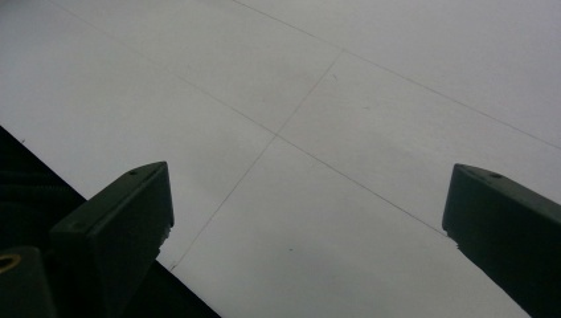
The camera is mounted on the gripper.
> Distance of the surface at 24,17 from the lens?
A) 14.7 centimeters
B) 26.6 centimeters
B) 26.6 centimeters
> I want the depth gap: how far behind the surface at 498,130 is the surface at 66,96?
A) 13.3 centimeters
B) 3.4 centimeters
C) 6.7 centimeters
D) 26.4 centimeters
B) 3.4 centimeters
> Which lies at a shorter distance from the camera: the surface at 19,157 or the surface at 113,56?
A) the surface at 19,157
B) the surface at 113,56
A) the surface at 19,157
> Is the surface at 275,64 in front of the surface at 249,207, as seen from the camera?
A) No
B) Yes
A) No
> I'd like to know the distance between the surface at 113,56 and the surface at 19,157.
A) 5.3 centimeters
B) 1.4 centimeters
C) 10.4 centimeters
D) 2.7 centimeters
C) 10.4 centimeters
